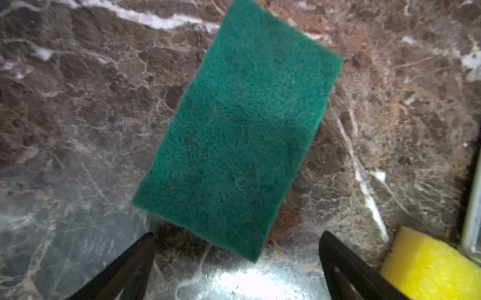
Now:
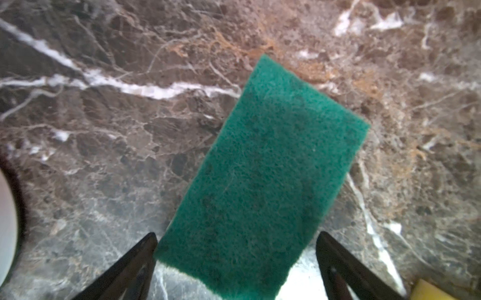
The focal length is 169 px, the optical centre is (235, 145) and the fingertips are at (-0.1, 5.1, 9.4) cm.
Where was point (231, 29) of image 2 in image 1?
out of view
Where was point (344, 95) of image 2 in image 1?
[337, 47]
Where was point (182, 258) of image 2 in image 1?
[164, 202]
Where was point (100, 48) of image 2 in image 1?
out of view
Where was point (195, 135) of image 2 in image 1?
[192, 69]
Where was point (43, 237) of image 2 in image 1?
[7, 165]
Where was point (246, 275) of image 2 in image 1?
[235, 213]
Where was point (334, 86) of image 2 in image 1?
[329, 38]
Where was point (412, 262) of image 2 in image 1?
[394, 210]
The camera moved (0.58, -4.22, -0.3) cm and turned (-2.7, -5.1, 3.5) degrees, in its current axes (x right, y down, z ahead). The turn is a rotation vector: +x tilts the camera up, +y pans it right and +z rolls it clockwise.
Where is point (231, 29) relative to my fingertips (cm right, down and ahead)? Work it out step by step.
In image 1: out of view, so can't triangulate
Depth ≈ 10.8 cm
Right of the camera ≈ -0.2 cm
Down from the camera ≈ -6.9 cm
Offset = (right, down, depth) - fingertips = (-0.2, -6.9, 10.8) - (-0.1, 5.1, 9.4) = (-0.1, -12.0, 1.4) cm
Would the fingertips close on that exact spot? no
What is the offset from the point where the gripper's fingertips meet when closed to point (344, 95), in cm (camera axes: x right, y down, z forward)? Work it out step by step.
In image 1: (337, 47)
Lens distortion: small
With the camera's turn undone = (337, 47) rotated by (2.7, 5.1, -3.5) degrees = (355, 22)
Disparity in y = 22 - 95 = -73 px
Pixels from centre = 22 - 145 = -123 px
Depth = (focal length · move down - pixels from centre · move ahead) / disparity = (169 · (-4.22) - (-123) · (-0.3)) / (-73) = (-713.18 - 36.9) / (-73) = -750.08 / (-73) = 10.3 cm
Right of the camera ≈ 6.6 cm
Down from the camera ≈ -2.8 cm
Offset = (right, down, depth) - fingertips = (6.6, -2.8, 10.3) - (-0.1, 5.1, 9.4) = (6.7, -7.9, 0.9) cm
Would the fingertips close on that exact spot? no
